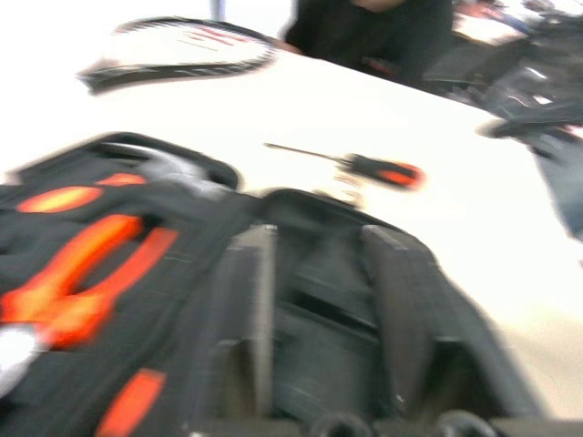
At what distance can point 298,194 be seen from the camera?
0.274m

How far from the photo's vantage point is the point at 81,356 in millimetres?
145

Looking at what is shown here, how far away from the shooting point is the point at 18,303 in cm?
15.6

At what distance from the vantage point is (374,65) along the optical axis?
0.895 metres

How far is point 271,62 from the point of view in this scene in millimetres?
610

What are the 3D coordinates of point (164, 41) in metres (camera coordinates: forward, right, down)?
(0.498, -0.178, -0.250)

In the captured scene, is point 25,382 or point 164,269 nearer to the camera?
point 25,382

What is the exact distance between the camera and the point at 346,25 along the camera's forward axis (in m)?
0.882

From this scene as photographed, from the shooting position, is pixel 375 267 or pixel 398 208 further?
pixel 398 208

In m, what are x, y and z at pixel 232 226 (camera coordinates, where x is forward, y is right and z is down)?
(0.228, -0.037, 0.004)

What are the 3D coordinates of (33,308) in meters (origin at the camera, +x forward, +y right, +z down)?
(0.156, -0.113, 0.039)

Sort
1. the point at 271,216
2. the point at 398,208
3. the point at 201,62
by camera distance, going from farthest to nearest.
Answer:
the point at 201,62
the point at 398,208
the point at 271,216

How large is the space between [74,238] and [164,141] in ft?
0.434

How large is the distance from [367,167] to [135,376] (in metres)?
0.276

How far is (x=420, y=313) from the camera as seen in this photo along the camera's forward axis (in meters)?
0.063

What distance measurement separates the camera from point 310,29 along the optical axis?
0.906 metres

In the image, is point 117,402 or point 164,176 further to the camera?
point 164,176

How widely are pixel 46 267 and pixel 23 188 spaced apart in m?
0.076

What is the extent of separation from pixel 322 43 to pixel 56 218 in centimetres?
86.0

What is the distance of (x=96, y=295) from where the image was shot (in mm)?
168

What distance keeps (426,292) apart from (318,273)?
154 mm

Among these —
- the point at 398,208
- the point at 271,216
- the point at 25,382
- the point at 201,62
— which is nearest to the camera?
the point at 25,382

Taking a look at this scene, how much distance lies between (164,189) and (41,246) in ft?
0.268
